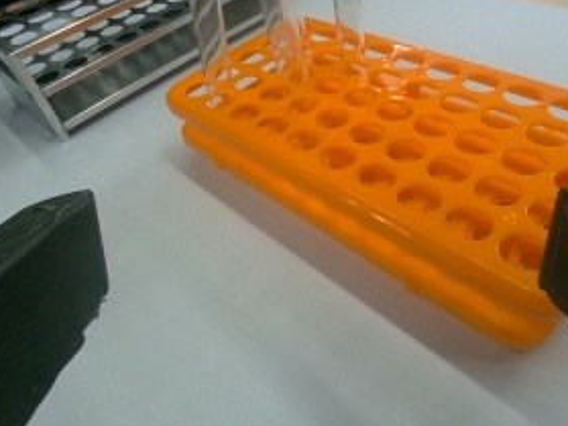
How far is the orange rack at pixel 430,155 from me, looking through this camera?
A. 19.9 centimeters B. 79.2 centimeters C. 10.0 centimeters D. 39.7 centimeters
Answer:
A
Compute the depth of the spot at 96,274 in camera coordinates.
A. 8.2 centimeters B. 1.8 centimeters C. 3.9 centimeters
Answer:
A
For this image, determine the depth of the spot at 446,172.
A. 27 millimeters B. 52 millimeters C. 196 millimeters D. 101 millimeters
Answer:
C
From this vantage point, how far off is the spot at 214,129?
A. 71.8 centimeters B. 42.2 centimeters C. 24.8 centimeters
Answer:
C
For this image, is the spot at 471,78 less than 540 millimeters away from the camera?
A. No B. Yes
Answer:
B
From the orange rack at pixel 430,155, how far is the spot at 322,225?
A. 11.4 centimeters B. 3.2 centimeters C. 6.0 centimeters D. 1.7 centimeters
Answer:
C
